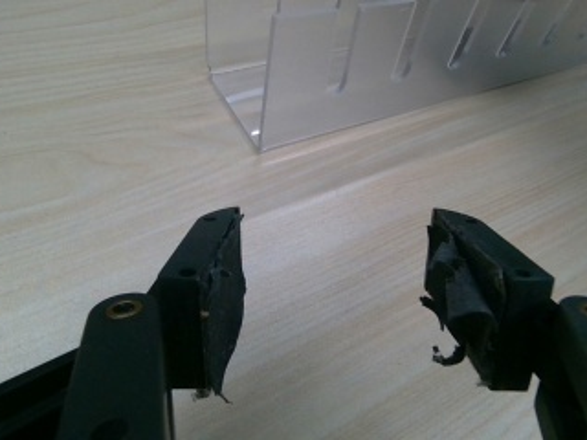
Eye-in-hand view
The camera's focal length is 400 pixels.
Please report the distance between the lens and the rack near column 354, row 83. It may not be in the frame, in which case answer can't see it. roughly 186 millimeters
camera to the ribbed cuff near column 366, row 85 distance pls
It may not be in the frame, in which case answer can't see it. can't see it
